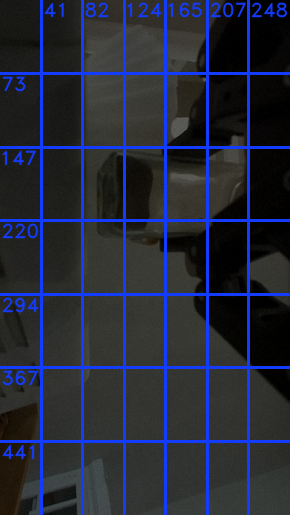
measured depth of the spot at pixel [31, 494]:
1.62 m
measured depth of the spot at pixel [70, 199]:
0.09 m
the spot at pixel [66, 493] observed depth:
1.62 m
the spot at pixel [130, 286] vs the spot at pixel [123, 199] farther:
the spot at pixel [130, 286]
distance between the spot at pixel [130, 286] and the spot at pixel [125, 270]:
0.10 m
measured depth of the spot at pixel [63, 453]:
1.74 m
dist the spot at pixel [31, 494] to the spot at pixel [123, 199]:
2.09 m
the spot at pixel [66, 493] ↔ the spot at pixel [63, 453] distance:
0.19 m
